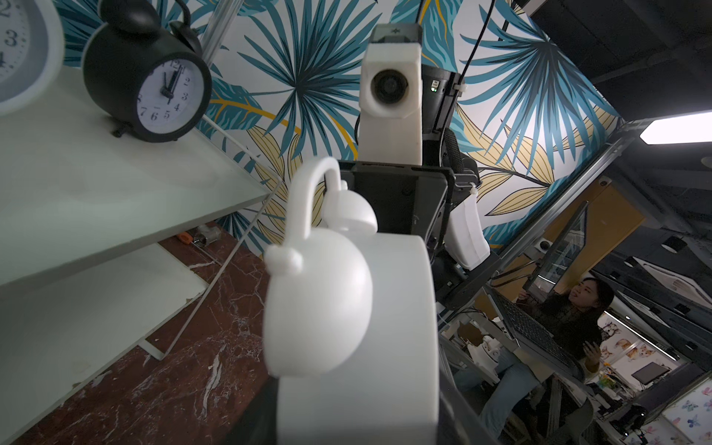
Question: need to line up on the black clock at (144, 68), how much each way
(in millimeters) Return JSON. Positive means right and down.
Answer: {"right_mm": -164, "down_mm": -100}

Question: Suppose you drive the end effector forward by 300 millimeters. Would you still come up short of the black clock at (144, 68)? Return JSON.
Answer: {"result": false}

